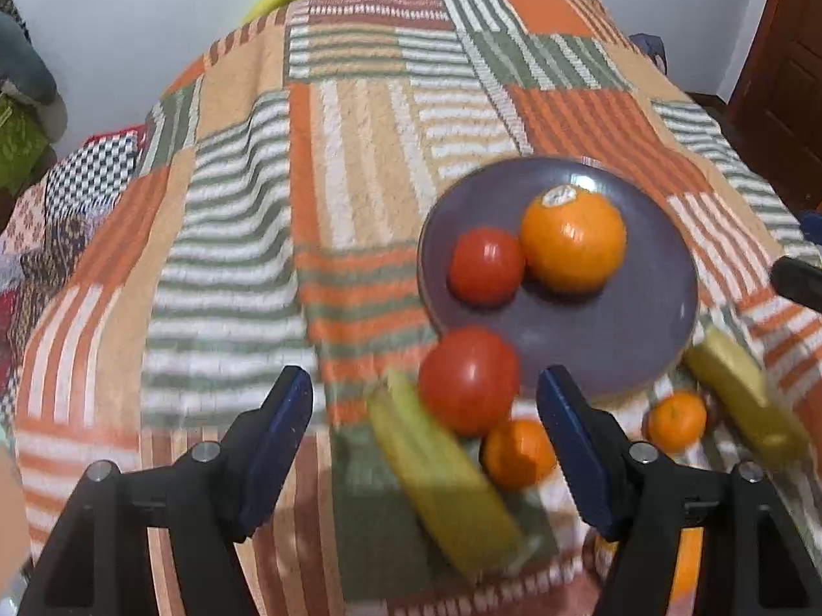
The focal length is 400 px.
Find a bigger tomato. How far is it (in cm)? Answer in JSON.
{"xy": [468, 380], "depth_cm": 16.6}
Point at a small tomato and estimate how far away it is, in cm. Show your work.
Pixel: (485, 265)
Edge pixels: (474, 307), (498, 228)
Size in pixels = sqrt((498 - 474)^2 + (307 - 228)^2) = 83 px
Physical size: about 4.8 cm
Depth = focal length * physical size / size in pixels = 400 * 4.8 / 83 = 23.1 cm
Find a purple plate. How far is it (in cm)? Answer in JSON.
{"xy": [614, 332], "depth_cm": 22.9}
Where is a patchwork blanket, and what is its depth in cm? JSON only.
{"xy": [361, 143], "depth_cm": 31.8}
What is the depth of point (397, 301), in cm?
24.7
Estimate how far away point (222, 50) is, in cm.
38.4
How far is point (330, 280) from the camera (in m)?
0.245
